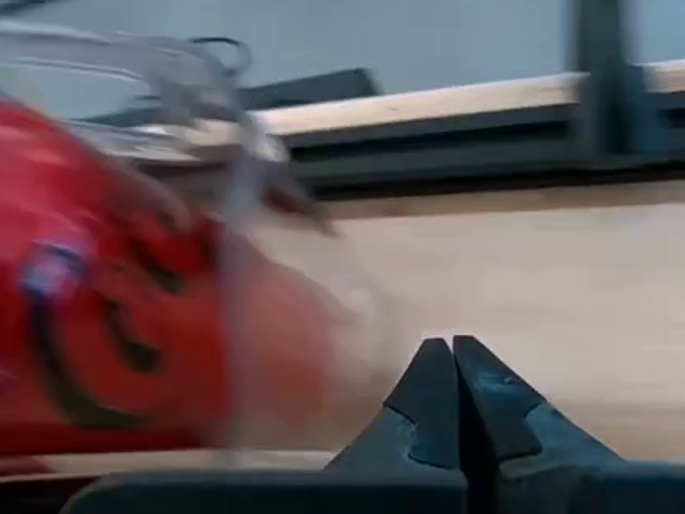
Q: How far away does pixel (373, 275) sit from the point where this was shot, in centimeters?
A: 19 centimeters.
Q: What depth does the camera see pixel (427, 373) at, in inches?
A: 3 inches.
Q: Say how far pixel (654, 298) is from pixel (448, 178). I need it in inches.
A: 3 inches.
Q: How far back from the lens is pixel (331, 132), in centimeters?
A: 20 centimeters.
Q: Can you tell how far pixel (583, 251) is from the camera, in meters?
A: 0.16 meters.
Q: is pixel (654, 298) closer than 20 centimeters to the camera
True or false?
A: True.
